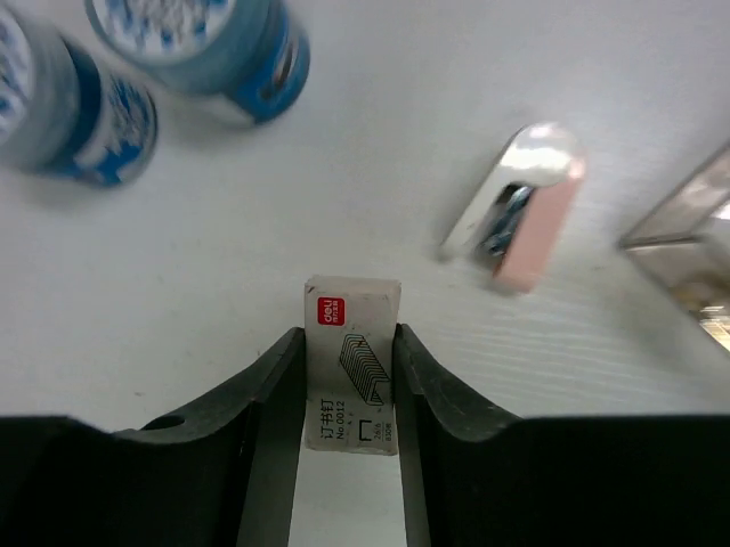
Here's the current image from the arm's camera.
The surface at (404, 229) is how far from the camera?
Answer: Estimated at 0.215 meters.
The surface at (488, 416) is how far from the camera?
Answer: Estimated at 0.074 meters.
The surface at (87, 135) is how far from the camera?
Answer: Estimated at 0.193 meters.
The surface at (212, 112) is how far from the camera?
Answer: Estimated at 0.216 meters.
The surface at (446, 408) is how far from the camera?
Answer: Estimated at 0.080 meters.
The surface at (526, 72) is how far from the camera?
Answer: Estimated at 0.203 meters.
